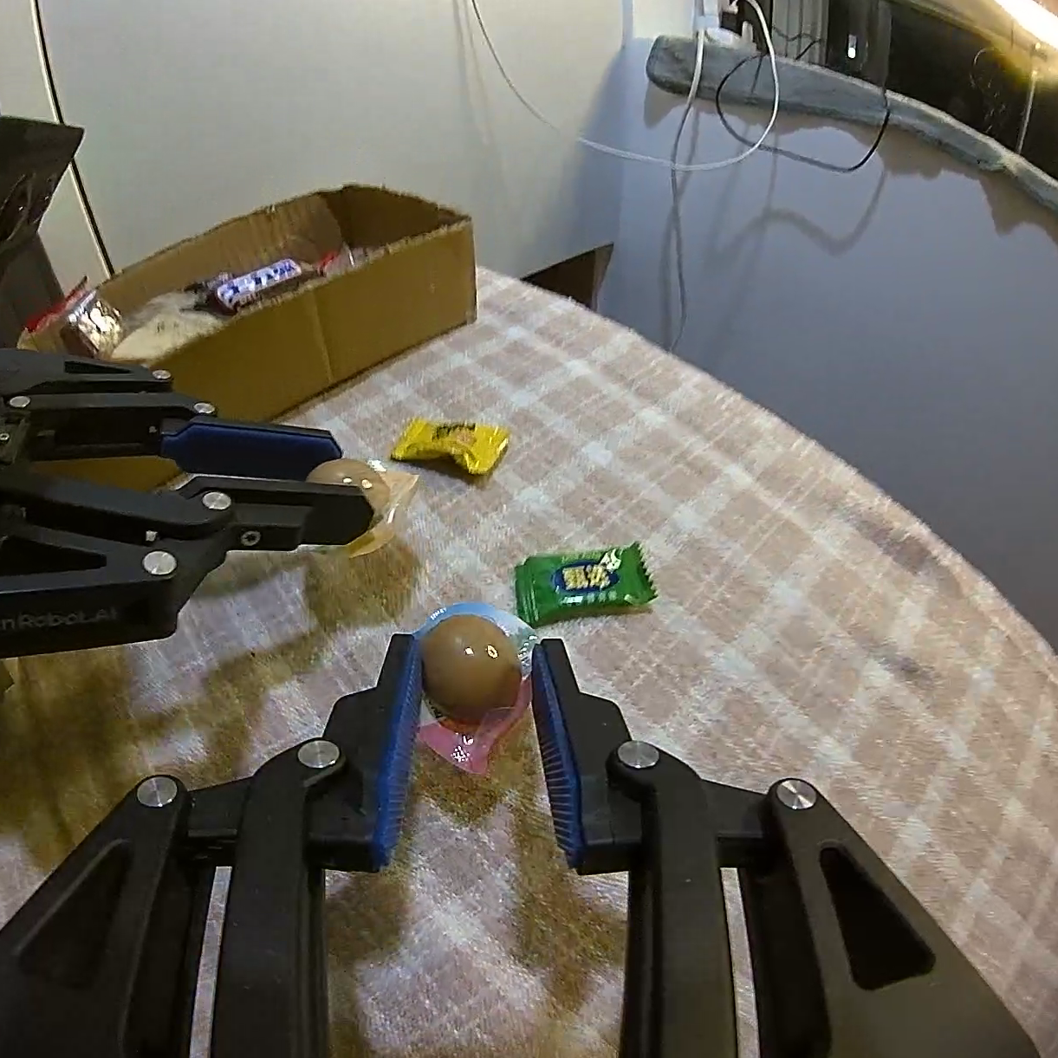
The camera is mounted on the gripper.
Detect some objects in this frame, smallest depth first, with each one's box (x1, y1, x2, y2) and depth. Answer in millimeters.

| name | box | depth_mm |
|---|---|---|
| green candy packet | [515, 542, 656, 627] | 176 |
| yellow candy packet | [392, 418, 510, 476] | 216 |
| cardboard box | [51, 185, 477, 489] | 227 |

